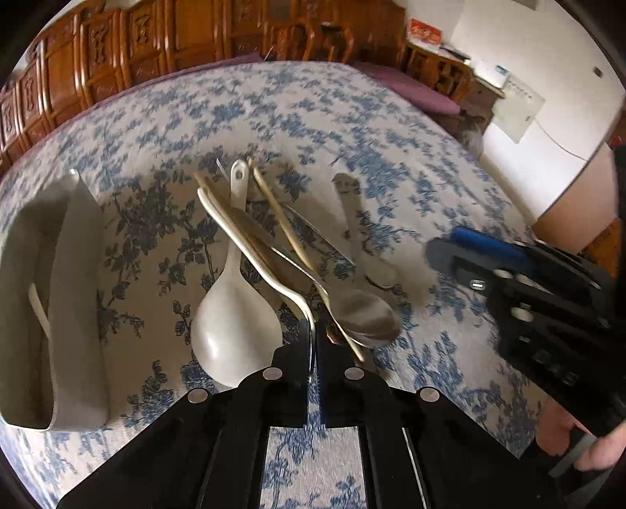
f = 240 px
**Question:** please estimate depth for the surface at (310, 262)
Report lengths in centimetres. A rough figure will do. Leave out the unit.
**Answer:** 16

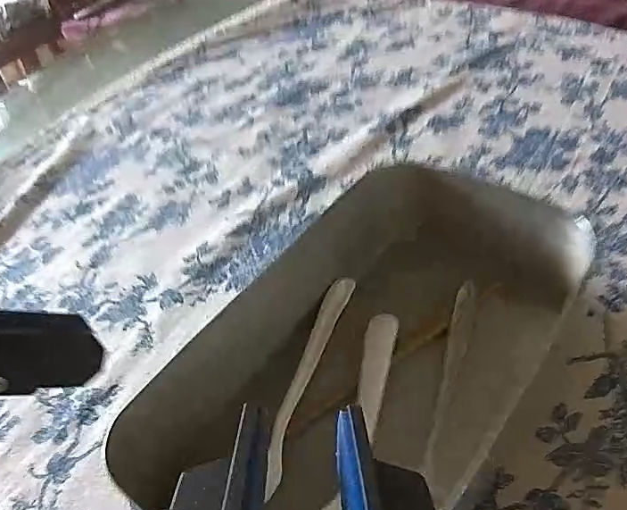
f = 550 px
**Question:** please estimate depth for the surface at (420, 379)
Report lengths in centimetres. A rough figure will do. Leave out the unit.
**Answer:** 24

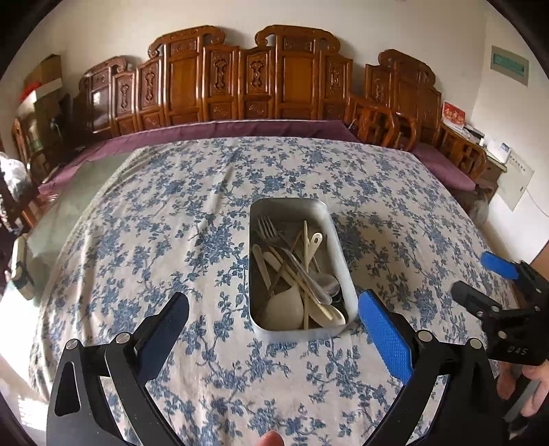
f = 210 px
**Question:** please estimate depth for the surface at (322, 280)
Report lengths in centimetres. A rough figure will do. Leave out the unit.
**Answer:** 28

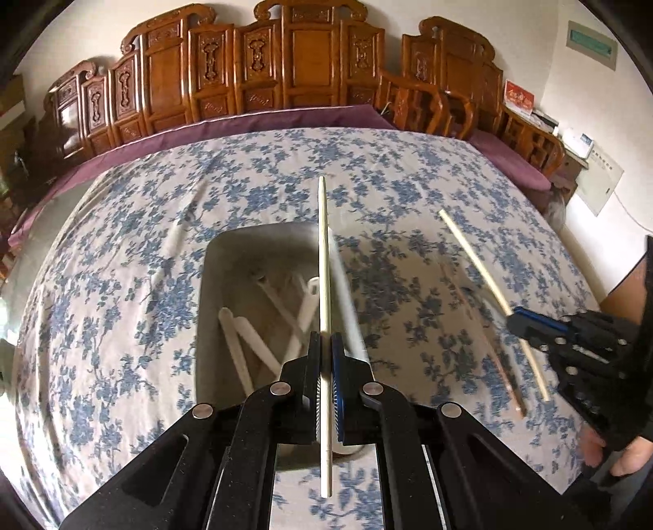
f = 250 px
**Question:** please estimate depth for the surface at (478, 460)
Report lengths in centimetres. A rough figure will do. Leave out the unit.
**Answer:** 4

